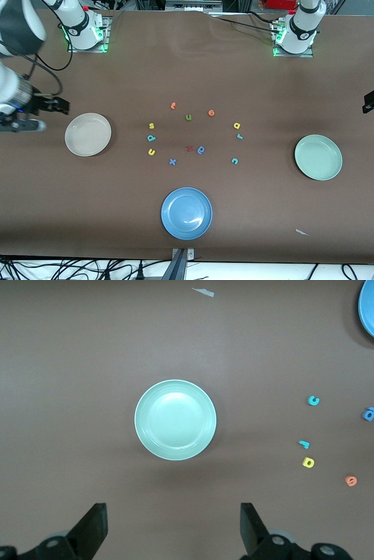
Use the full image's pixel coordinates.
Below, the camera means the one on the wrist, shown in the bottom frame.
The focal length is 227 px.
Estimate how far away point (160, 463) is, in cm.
58.8
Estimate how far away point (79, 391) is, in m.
0.566
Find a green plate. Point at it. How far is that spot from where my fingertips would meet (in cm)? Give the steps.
Where the fingertips would meet: pixel (174, 507), depth ≈ 16.4 cm
Green plate: pixel (175, 420), depth ≈ 56.6 cm
Forward = object depth - fingertip depth = 56.6 - 16.4 = 40.2 cm
Right of the fingertips ≈ -2.3 cm
Down from the fingertips ≈ -6.8 cm
Straight-line distance = √(forward² + right² + down²) = √(40.2² + (-2.3)² + (-6.8)²) = 40.8 cm
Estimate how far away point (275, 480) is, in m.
0.593
